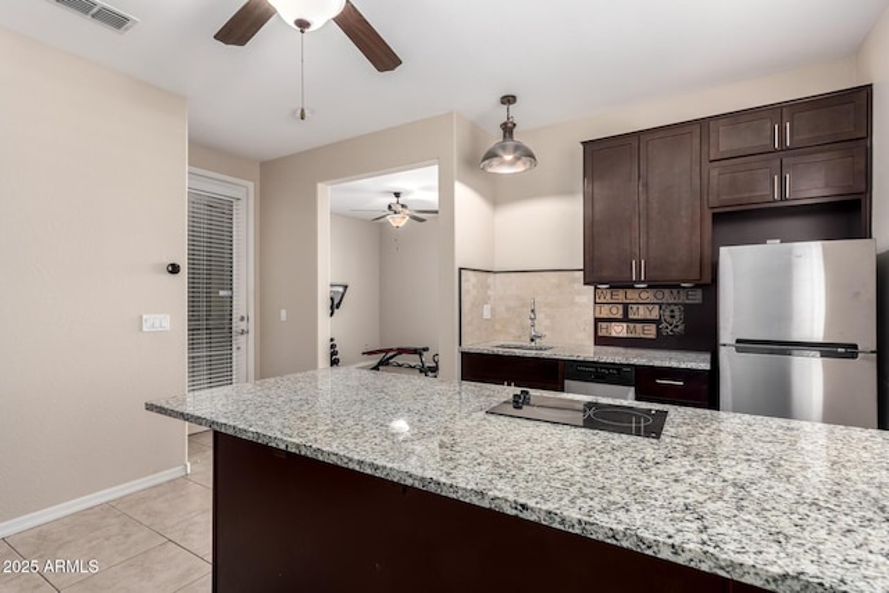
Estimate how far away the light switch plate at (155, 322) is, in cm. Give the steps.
Endpoints: (140, 323), (170, 322)
True size ≈ 19.9 cm
Size in pixels = sqrt((170 - 140)^2 + (323 - 322)^2) = 30 px
Focal length ≈ 450 px
Depth = focal length * true size / size in pixels = 450 * 19.9 / 30 = 298.5 cm
